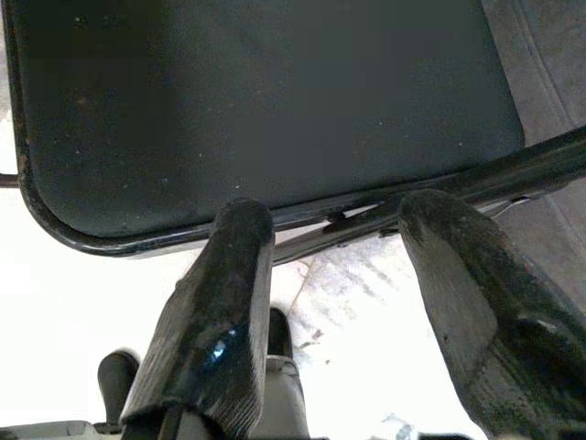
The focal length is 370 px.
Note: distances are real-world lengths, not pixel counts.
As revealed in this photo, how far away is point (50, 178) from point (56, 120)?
4.4cm

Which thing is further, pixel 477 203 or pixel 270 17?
pixel 270 17

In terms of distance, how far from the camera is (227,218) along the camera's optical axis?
0.269 feet

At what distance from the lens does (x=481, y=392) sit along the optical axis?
0.218ft

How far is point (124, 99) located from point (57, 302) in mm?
513

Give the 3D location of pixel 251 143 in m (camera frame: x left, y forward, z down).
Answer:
(0.033, 0.286, -0.058)

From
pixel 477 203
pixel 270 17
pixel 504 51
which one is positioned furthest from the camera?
pixel 504 51

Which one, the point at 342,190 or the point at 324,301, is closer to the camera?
the point at 342,190

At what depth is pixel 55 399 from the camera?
0.61m

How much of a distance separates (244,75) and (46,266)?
570 millimetres

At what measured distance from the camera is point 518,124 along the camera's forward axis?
13.36 inches

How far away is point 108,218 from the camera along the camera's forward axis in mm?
269

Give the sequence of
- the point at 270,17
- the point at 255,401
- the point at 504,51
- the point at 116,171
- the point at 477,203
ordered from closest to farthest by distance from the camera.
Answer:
the point at 255,401 → the point at 477,203 → the point at 116,171 → the point at 270,17 → the point at 504,51

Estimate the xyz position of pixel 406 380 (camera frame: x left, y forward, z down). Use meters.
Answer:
(-0.198, 0.659, 0.287)

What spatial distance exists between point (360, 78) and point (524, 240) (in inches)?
10.57

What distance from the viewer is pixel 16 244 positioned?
2.159ft

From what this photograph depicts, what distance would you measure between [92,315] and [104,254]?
1.459 feet

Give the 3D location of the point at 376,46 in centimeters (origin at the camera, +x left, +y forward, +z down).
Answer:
(-7.0, 31.5, -14.6)

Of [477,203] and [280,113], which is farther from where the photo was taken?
[280,113]

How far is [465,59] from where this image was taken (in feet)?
1.08

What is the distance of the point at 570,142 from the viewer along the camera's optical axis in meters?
0.17

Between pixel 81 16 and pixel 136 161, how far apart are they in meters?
0.12

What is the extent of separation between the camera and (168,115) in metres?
0.28
